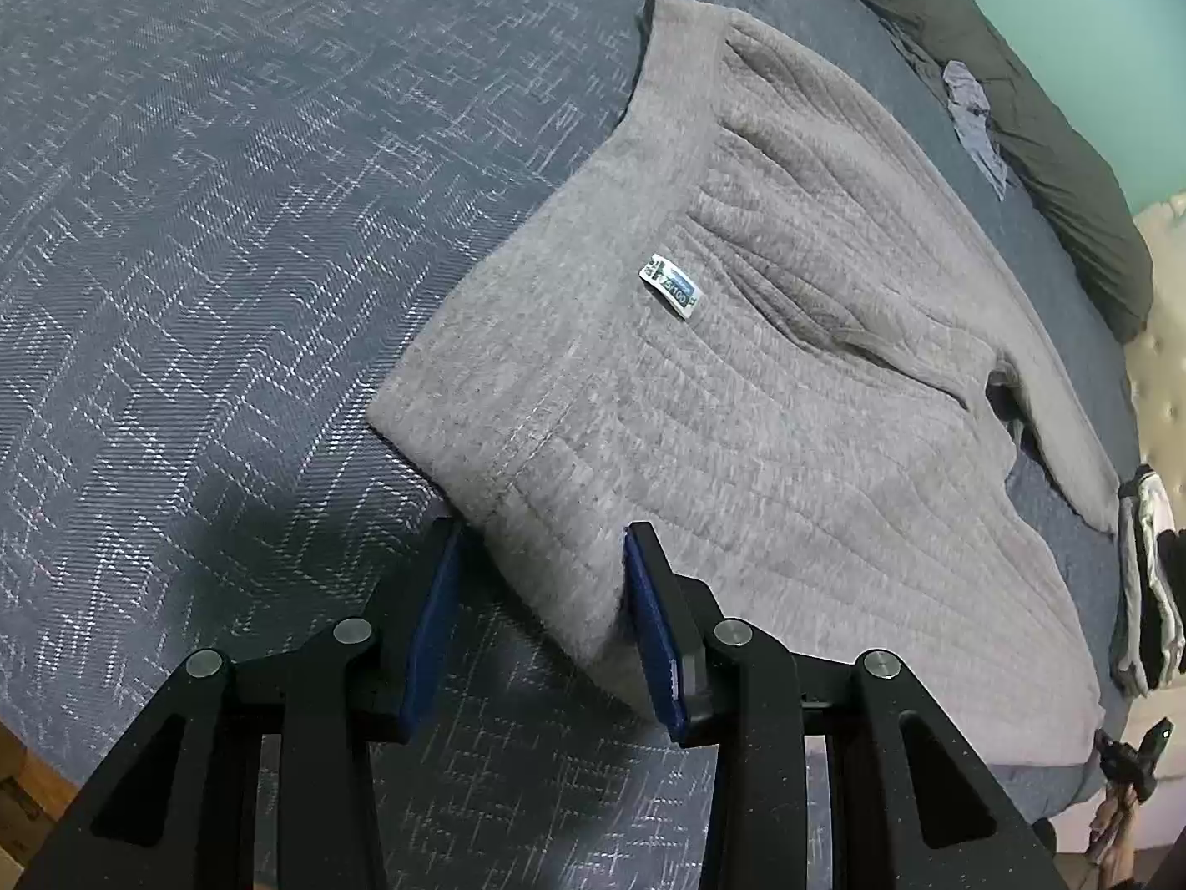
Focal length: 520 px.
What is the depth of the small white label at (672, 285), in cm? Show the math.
Actual size ≈ 2.2 cm
Edges: (648, 261), (695, 307)
Apparent size = √((695 - 648)² + (307 - 261)²) = 66 px
Depth = focal length × actual size / apparent size = 520 × 2.2 / 66 = 17.3 cm
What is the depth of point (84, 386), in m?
0.102
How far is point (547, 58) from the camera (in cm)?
19.5
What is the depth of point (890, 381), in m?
0.202
